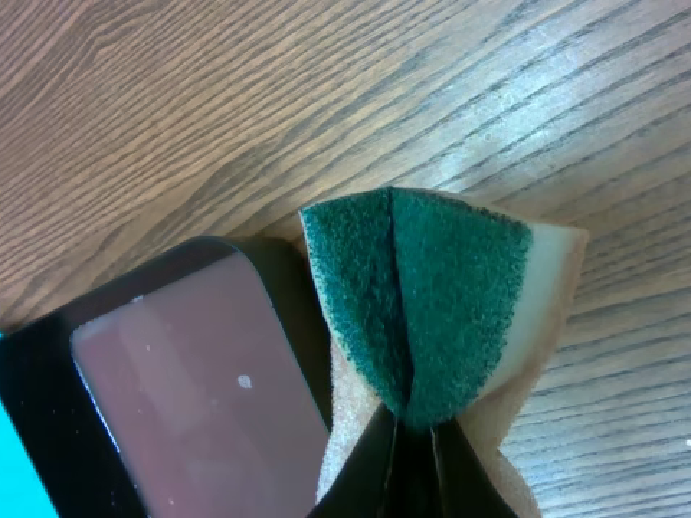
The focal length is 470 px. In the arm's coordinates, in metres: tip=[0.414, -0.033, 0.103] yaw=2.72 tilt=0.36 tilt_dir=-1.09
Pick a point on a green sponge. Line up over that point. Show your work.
Green sponge: at (418, 256)
Where the gripper would land: (410, 428)
Gap right in the image ≈ 0.002 m
Gap up in the image ≈ 0.036 m
Image right, in the arm's axes = (cos(yaw), sin(yaw)) = (cos(2.72), sin(2.72)) = (-0.912, 0.409)
Image up, in the arm's axes = (-sin(yaw), cos(yaw)) = (-0.409, -0.912)
Move = gap right × image right + gap up × image up = 0.002 × (-0.912, 0.409) + 0.036 × (-0.409, -0.912) = (-0.017, -0.032) m
New position = tip + move = (0.414, -0.033) + (-0.017, -0.032) = (0.397, -0.065) m
Length of the move = √((-0.017)² + (-0.032)²) = 0.036 m
Lined up already (within 0.02 m)? 0.036 ≥ 0.02, so no
